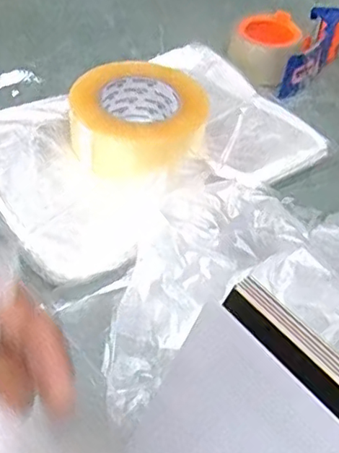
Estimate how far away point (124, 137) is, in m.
0.52
